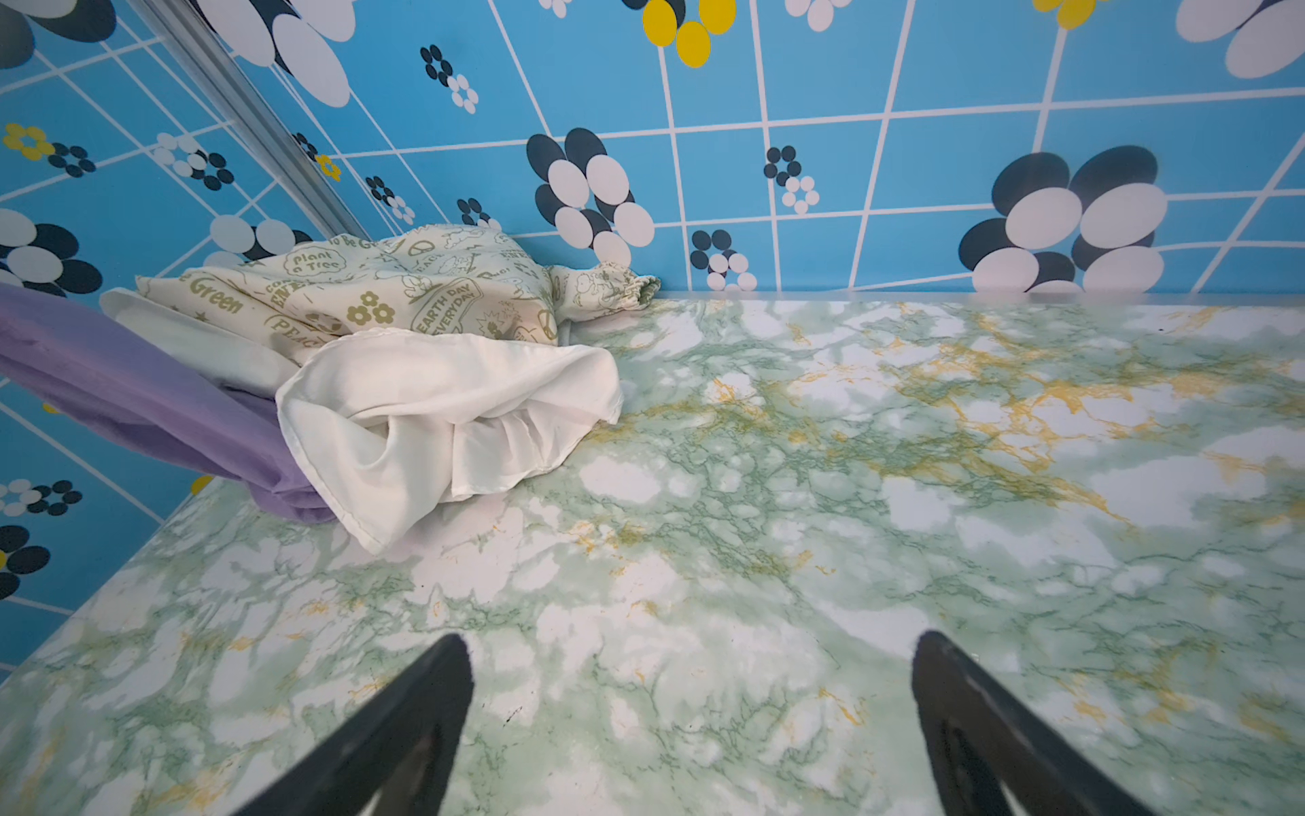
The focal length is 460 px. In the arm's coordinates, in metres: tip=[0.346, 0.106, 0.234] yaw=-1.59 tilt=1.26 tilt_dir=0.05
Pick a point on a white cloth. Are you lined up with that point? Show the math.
White cloth: at (419, 420)
Going straight down, the gripper lands at: (770, 793)
Error right in the picture: about -0.259 m
Error up in the picture: about 0.233 m
Picture right, in the arm's axes = (cos(yaw), sin(yaw)) = (cos(-1.59), sin(-1.59)) = (-0.019, -1.000)
Picture up, in the arm's axes = (-sin(yaw), cos(yaw)) = (1.000, -0.019)
Move = error right * picture right + error up * picture up = -0.259 * (-0.019, -1.000) + 0.233 * (1.000, -0.019) = (0.238, 0.255) m
New position = tip + move = (0.346, 0.106) + (0.238, 0.255) = (0.584, 0.361) m
Distance to move = sqrt(0.238^2 + 0.255^2) = 0.349 m
Lined up (within 0.02 m)? 0.349 >= 0.02, so no
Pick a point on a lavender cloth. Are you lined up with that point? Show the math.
Lavender cloth: at (211, 420)
Going straight down, the gripper lands at: (770, 793)
Error right in the picture: about -0.362 m
Error up in the picture: about 0.194 m
Picture right, in the arm's axes = (cos(yaw), sin(yaw)) = (cos(-1.59), sin(-1.59)) = (-0.019, -1.000)
Picture up, in the arm's axes = (-sin(yaw), cos(yaw)) = (1.000, -0.019)
Move = error right * picture right + error up * picture up = -0.362 * (-0.019, -1.000) + 0.194 * (1.000, -0.019) = (0.201, 0.358) m
New position = tip + move = (0.346, 0.106) + (0.201, 0.358) = (0.547, 0.464) m
Distance to move = sqrt(0.201^2 + 0.358^2) = 0.411 m
Lined up (within 0.02 m)? 0.411 >= 0.02, so no
